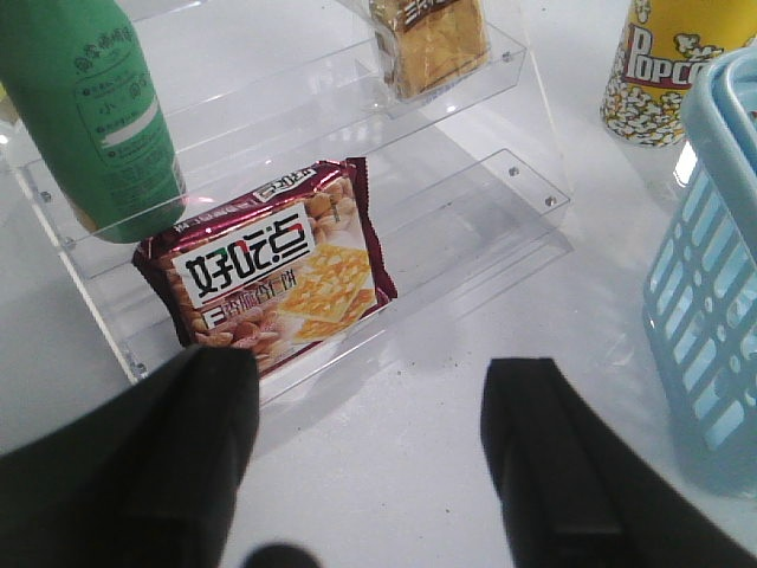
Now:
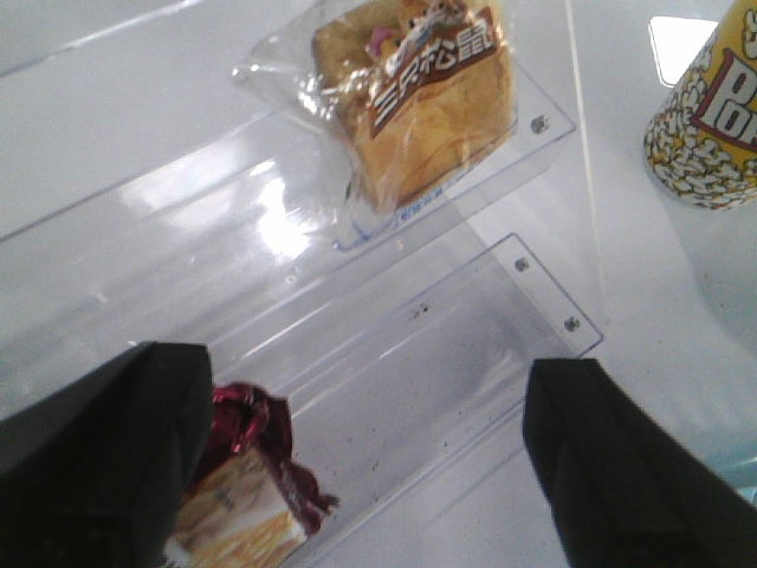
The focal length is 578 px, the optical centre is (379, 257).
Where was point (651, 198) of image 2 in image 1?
[608, 143]
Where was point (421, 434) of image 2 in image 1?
[451, 271]
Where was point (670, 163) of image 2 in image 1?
[616, 116]
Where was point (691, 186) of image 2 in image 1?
[633, 128]
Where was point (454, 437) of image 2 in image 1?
[474, 272]
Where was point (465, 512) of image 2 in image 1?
[484, 311]
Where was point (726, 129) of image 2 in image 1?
[642, 76]
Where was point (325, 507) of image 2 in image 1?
[389, 286]
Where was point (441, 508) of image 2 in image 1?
[467, 309]
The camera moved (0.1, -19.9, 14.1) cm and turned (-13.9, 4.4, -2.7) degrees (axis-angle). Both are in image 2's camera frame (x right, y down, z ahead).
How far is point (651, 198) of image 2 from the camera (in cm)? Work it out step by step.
Match in image 1: (608, 143)
Lens distortion: small
With the camera's turn undone = (608, 143) rotated by (13.9, -4.4, 2.7) degrees = (582, 3)
Shift in y = 3 - 198 = -195 px
Pixels from centre = 3 - 257 = -254 px
Depth = (focal length * move down - pixels from centre * move ahead) / shift = (578 * (-19.9) - (-254) * 14.1) / (-195) = (-11502.2 - (-3581.4)) / (-195) = -7920.8 / (-195) = 40.6 cm
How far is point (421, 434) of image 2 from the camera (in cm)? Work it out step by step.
Match in image 1: (451, 271)
Lens distortion: small
With the camera's turn undone = (451, 271) rotated by (13.9, -4.4, 2.7) degrees = (410, 132)
Shift in y = 132 - 434 = -302 px
Pixels from centre = 132 - 257 = -125 px
Depth = (focal length * move down - pixels from centre * move ahead) / shift = (578 * (-19.9) - (-125) * 14.1) / (-302) = (-11502.2 - (-1762.5)) / (-302) = -9739.7 / (-302) = 32.3 cm
